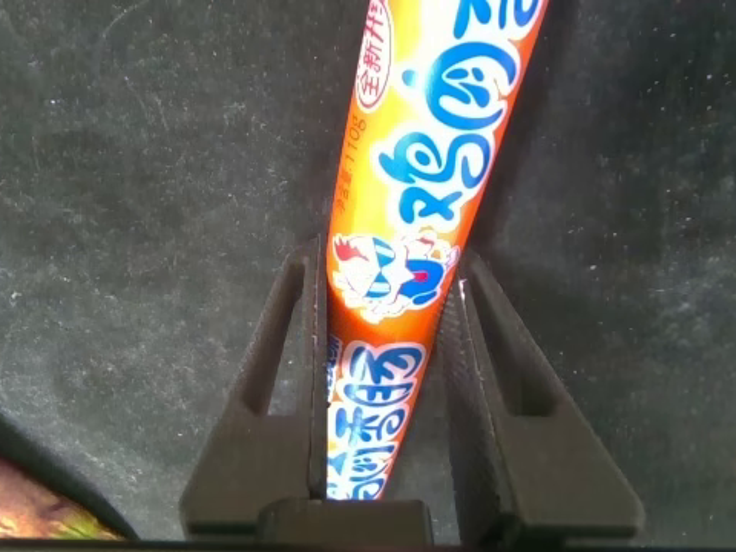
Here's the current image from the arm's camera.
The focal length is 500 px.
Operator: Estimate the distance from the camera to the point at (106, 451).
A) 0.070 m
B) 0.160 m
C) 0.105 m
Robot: B) 0.160 m
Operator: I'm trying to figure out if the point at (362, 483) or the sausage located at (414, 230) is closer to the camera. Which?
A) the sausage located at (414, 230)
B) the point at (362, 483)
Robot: A) the sausage located at (414, 230)
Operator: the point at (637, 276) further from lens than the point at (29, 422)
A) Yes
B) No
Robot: B) No
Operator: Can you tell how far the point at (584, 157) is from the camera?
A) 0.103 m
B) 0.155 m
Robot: A) 0.103 m
